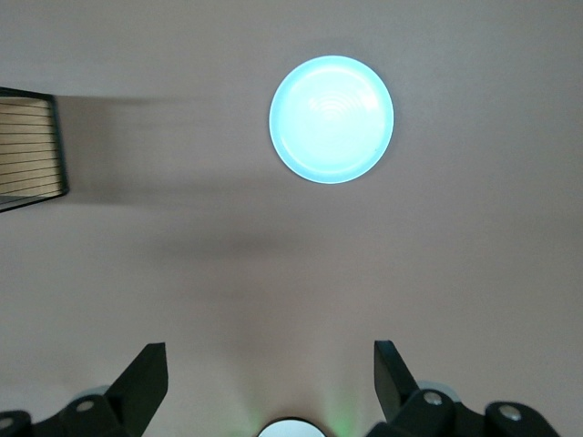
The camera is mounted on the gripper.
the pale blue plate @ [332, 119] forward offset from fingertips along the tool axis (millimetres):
395
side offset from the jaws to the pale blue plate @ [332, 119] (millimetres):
right: 73
